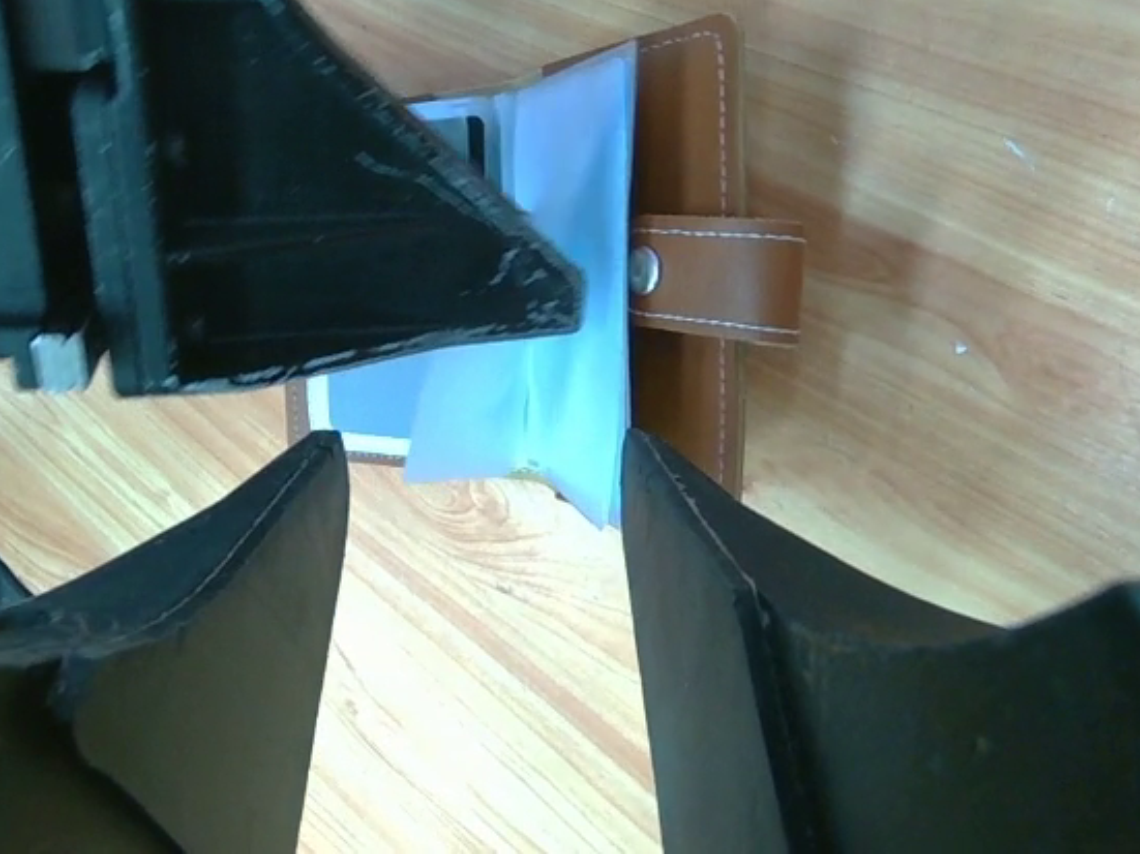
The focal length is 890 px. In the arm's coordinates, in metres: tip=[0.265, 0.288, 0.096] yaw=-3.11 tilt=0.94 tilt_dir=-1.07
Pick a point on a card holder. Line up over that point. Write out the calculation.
Card holder: at (694, 110)
Where the gripper would land: (570, 424)
Gap right in the picture ≈ 0.027 m
Gap up in the picture ≈ 0.062 m
Picture right, in the arm's axes = (cos(yaw), sin(yaw)) = (cos(-3.11), sin(-3.11)) = (-1.000, -0.032)
Picture up, in the arm's axes = (-sin(yaw), cos(yaw)) = (0.032, -1.000)
Move = gap right · picture right + gap up · picture up = 0.027 · (-1.000, -0.032) + 0.062 · (0.032, -1.000) = (-0.025, -0.063) m
Goal = tip + move = (0.265, 0.288) + (-0.025, -0.063) = (0.240, 0.225) m
Distance to move = √((-0.025)² + (-0.063)²) = 0.068 m
Lined up before moving (within 0.02 m)? 0.068 ≥ 0.02, so no
